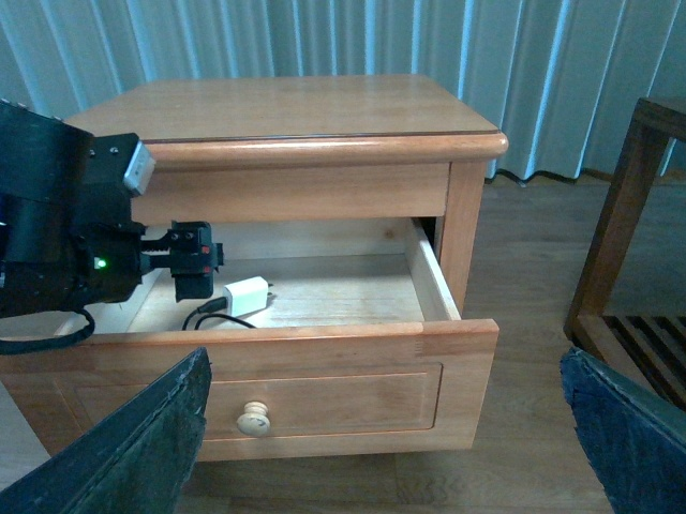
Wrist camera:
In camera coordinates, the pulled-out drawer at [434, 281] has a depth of 42.2 centimetres.
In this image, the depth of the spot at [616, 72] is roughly 147.4 centimetres.
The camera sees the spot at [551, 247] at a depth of 122.1 centimetres.
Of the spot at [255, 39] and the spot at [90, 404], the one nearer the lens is the spot at [90, 404].
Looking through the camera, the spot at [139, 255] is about 29.7 centimetres away.
